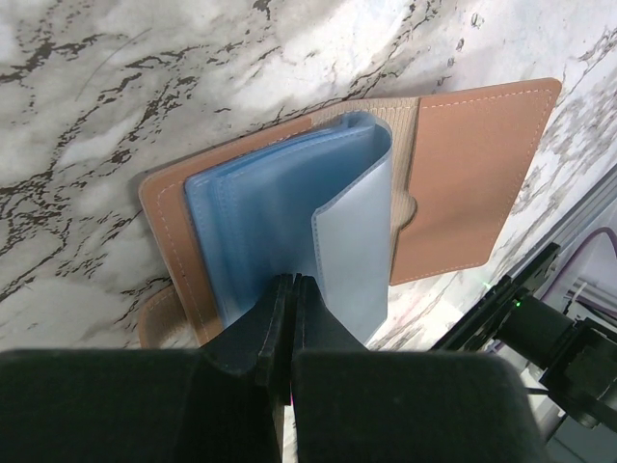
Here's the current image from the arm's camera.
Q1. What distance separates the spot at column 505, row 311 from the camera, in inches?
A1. 15.8 inches.

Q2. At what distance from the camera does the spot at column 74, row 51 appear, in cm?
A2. 8.0 centimeters.

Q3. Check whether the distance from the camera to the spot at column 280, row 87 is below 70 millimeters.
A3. No.

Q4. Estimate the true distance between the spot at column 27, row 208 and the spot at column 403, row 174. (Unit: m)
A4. 0.126 meters.

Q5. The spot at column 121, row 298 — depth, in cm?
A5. 11.7 centimeters.

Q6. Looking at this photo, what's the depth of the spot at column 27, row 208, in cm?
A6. 8.9 centimeters.

